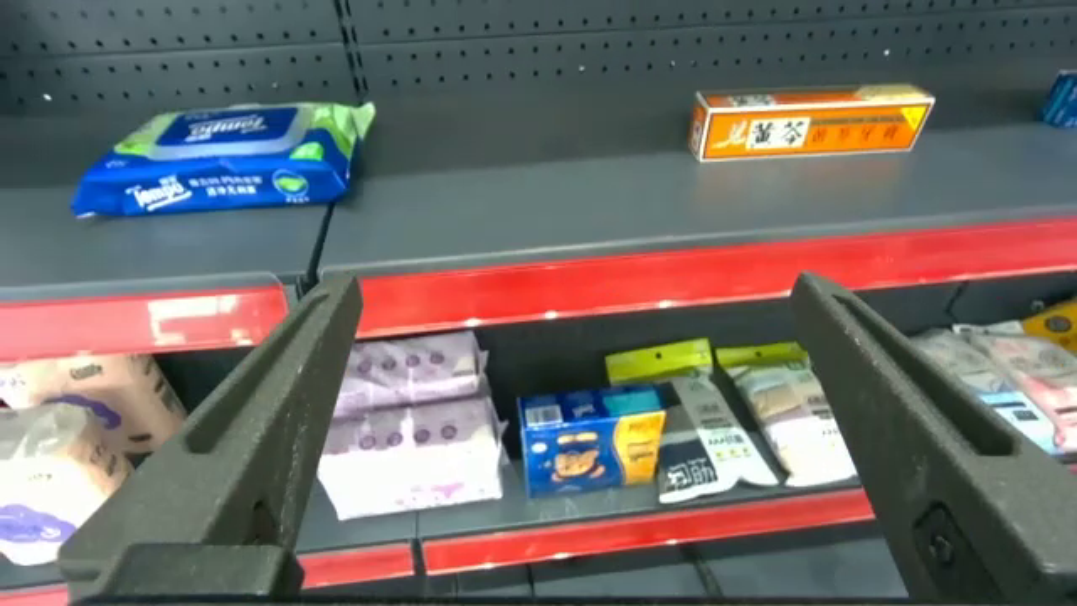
From this photo, how wide is the orange box at <813, 123> in cm?
5.1
Tell me the actual length of the orange box at <813, 123>. Measure in cm.
19.4
